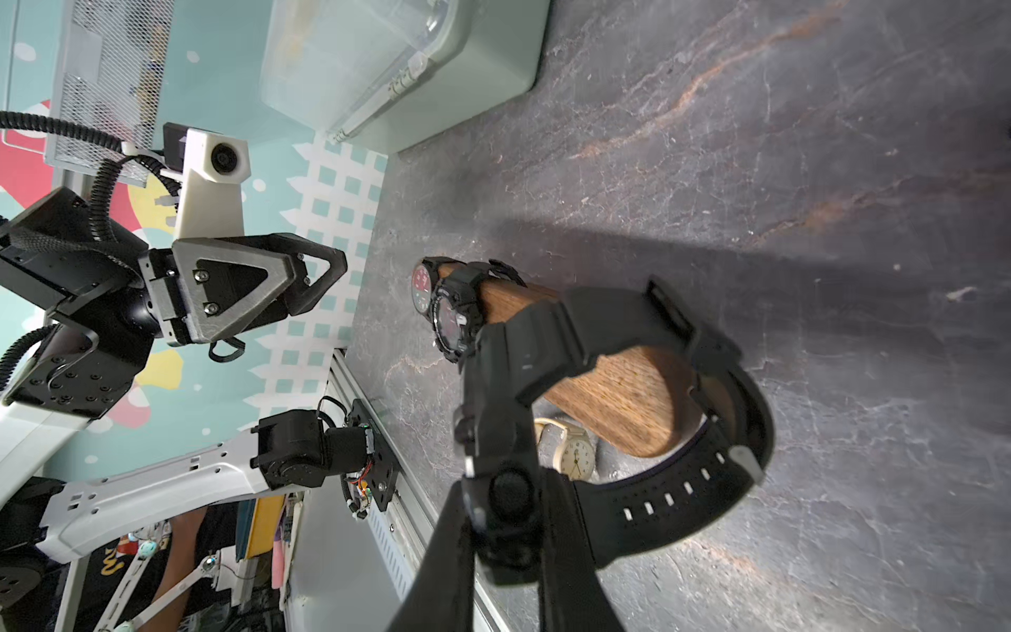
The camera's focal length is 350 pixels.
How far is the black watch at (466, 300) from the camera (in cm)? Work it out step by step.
Actual size ≈ 4.0 cm
Edges: (441, 278), (483, 316)
Size in the image = sqrt((483 - 441)^2 + (316 - 278)^2) = 57 px
Distance = focal length * actual size / size in the image = 350 * 4.0 / 57 = 24.6 cm
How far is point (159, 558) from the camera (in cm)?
113.8
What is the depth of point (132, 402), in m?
0.62
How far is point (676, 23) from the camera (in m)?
0.25
